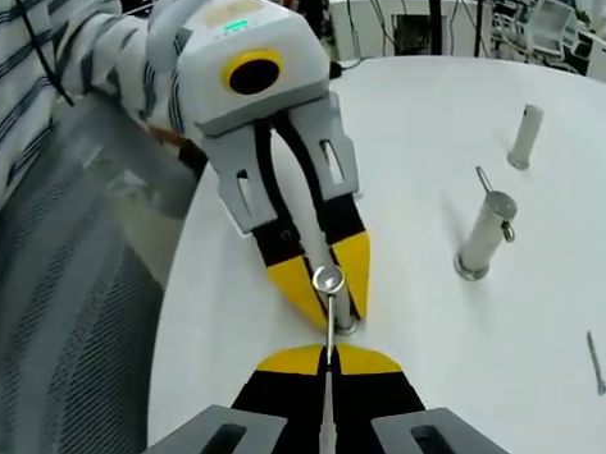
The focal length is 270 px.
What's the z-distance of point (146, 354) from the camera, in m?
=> Maybe 0.201 meters.
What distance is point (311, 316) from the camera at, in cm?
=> I'd estimate 14.1 centimeters.
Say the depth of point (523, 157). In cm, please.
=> It's roughly 19.3 centimeters from the lens.
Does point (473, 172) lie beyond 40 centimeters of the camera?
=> No
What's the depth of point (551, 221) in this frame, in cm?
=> It's about 16.0 centimeters away.
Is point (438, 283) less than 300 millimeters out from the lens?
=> Yes
